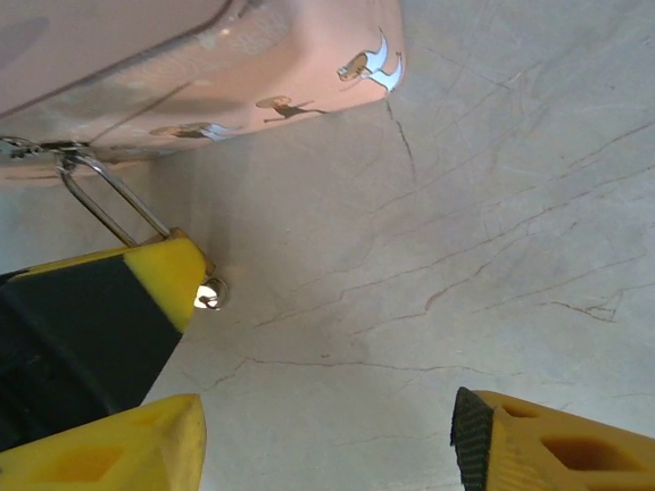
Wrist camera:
Which of the spot at column 100, row 133 and the spot at column 73, row 443 is at the front, depth-wise?
spot at column 73, row 443
Camera distance of the spot at column 627, row 135? Answer in centimetres. Number only.
13.1
Depth estimate for the spot at column 265, row 58, please. Answer in centimetres. Number only.
11.0
Which has the lower depth value, the spot at column 616, row 354 or the spot at column 338, row 249?
spot at column 616, row 354
